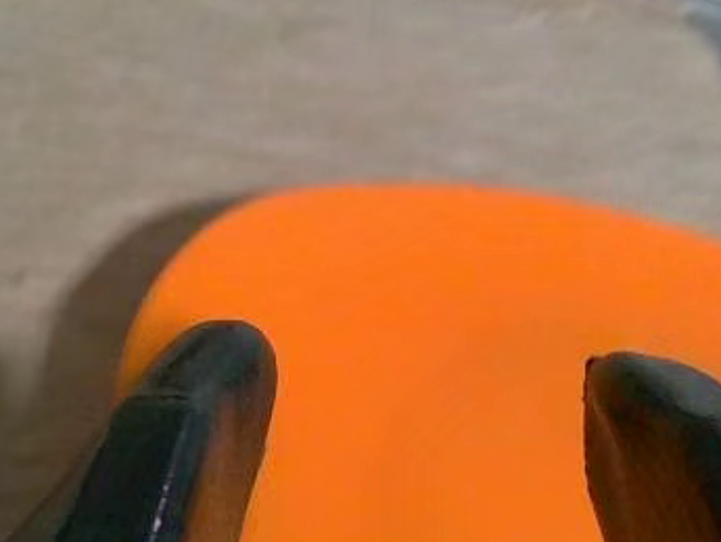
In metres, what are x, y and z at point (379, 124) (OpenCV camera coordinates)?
(0.006, -0.043, 0.256)

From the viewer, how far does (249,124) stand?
23.5 centimetres

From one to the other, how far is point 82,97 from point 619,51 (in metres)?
0.214

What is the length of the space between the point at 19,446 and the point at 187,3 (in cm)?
16.5

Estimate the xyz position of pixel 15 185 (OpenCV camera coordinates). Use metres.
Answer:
(-0.075, -0.019, 0.185)

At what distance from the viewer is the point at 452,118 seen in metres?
0.271

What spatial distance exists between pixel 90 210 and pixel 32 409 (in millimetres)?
53

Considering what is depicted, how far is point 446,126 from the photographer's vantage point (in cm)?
26.7

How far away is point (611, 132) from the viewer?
29.5 centimetres

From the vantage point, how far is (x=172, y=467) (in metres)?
0.066

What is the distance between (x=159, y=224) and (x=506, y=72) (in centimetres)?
15.8

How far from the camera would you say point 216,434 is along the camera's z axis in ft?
0.240

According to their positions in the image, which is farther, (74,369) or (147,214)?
(147,214)

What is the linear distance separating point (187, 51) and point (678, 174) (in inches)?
6.56

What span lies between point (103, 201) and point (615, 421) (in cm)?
13.5

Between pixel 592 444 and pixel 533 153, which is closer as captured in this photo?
pixel 592 444

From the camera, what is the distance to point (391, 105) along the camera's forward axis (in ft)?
0.869

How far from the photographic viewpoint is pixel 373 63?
278mm

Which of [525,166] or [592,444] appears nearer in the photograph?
[592,444]

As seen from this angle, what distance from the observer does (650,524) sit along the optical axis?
0.081 metres

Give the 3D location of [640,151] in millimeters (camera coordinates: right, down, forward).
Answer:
(96, -40, 293)

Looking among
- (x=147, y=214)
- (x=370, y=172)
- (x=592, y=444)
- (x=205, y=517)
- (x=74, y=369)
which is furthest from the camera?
(x=370, y=172)

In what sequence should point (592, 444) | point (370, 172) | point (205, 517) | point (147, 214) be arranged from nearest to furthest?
point (205, 517) < point (592, 444) < point (147, 214) < point (370, 172)
